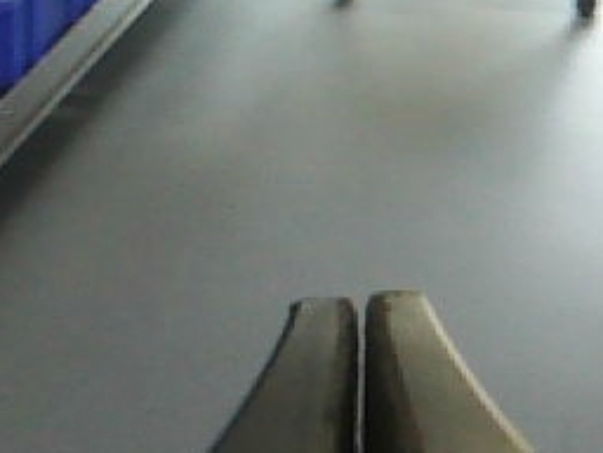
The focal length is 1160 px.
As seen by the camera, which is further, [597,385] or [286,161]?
[286,161]

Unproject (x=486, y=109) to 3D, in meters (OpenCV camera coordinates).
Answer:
(0.328, -0.206, 2.048)

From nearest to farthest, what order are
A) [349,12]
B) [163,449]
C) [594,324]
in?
1. [163,449]
2. [594,324]
3. [349,12]

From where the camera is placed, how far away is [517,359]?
1.531 metres

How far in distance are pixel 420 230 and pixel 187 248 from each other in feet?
1.153

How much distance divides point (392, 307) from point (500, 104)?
6.537 feet

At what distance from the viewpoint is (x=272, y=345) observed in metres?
1.582

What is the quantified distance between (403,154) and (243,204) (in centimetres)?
28.9

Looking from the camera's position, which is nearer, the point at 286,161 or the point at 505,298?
the point at 505,298

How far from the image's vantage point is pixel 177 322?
1634 mm

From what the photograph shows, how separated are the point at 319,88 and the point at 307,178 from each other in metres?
0.297

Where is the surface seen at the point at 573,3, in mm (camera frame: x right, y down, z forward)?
(566, -462, 2375)

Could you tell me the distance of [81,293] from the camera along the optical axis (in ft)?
5.561

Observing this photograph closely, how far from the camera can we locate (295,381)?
10.0 centimetres

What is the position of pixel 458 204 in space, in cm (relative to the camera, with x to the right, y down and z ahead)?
(24.5, -3.4, 182.2)

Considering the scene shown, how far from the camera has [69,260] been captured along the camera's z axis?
1.765 m

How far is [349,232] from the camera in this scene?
1.778m

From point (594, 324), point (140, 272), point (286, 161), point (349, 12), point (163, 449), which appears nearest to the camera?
point (163, 449)

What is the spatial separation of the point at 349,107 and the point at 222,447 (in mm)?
2012

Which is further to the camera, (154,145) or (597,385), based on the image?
(154,145)

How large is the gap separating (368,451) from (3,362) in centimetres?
153.9

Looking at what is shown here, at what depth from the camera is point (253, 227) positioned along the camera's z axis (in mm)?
1804

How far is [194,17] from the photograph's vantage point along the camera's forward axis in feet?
7.986
